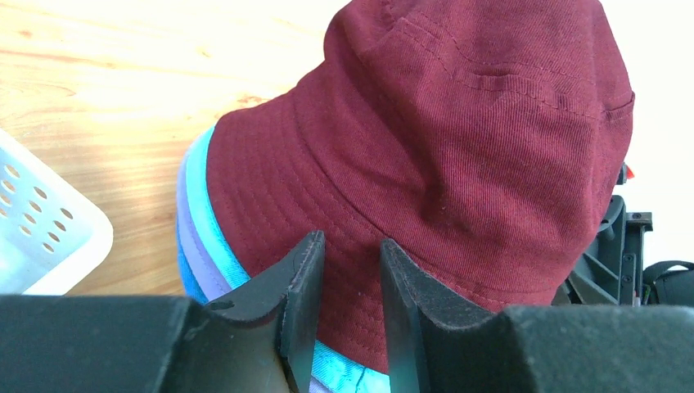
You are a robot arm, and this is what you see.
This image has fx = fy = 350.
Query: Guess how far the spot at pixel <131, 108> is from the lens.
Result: Close to 0.299 m.
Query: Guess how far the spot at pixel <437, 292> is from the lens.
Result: Close to 0.088 m.
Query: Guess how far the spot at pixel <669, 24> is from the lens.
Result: Close to 0.517 m.
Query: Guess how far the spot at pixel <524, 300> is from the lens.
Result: Close to 0.144 m.
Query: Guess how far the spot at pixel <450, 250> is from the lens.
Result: Close to 0.139 m.
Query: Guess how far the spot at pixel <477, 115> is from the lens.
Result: Close to 0.125 m.
